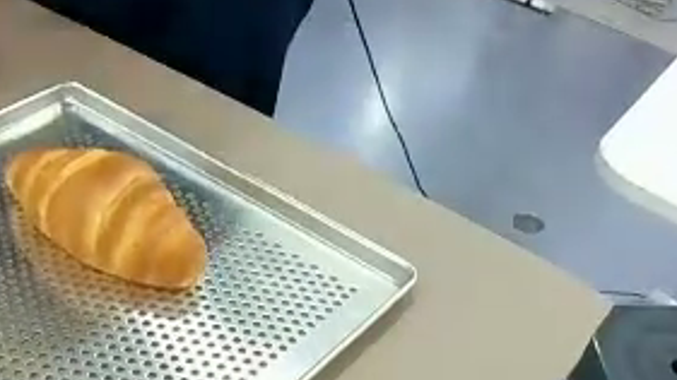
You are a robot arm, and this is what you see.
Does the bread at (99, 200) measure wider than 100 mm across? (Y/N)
N
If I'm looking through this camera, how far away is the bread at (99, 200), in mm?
451
